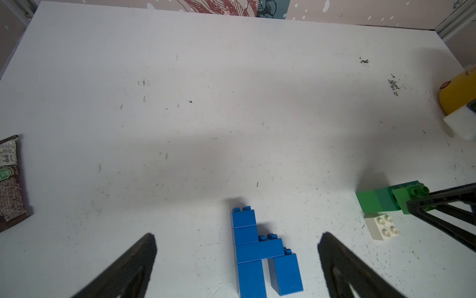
How far away from the viewer does the white lego brick sit? Use cm. 26 cm.
Sideways adjustment for the white lego brick? Use cm. 23 cm right.
